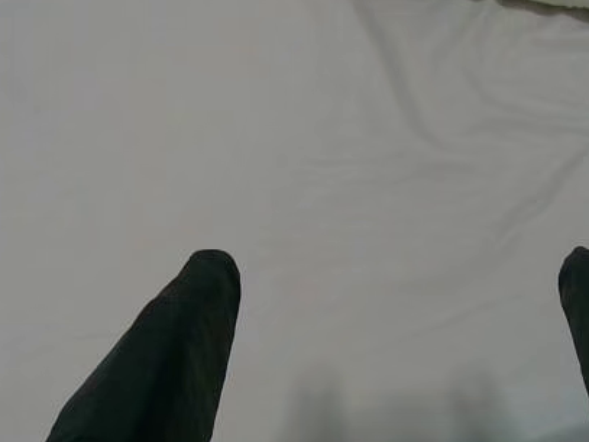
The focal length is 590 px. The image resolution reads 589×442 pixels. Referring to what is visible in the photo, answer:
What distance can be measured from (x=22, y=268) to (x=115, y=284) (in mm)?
67

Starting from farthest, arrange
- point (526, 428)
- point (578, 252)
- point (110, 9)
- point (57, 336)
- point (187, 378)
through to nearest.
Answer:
point (110, 9) → point (57, 336) → point (526, 428) → point (578, 252) → point (187, 378)

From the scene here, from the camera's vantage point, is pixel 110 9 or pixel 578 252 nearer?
pixel 578 252

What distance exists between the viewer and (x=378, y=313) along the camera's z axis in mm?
335

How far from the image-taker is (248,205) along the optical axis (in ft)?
1.268

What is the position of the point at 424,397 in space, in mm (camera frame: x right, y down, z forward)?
(69, 93, 311)

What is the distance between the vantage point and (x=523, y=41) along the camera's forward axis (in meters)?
0.406

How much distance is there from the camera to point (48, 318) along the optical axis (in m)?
0.375

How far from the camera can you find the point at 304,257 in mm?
360

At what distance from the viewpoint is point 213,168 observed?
40.6cm

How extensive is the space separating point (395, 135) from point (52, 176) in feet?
0.799

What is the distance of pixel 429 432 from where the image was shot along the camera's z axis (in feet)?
1.001

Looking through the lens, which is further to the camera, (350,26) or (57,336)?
(350,26)

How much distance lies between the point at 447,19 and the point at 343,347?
26.1cm

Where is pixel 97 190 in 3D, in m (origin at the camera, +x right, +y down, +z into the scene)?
(-0.134, -0.021, 0.417)

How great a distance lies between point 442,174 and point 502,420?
149 millimetres

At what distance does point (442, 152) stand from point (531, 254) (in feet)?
0.289

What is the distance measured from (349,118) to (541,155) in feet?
0.430

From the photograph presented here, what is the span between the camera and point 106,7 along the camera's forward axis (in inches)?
20.49

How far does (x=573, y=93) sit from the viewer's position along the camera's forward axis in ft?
1.233

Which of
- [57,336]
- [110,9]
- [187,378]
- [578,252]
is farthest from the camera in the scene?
[110,9]

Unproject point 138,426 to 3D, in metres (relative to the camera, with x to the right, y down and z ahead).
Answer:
(-0.017, 0.022, 0.068)
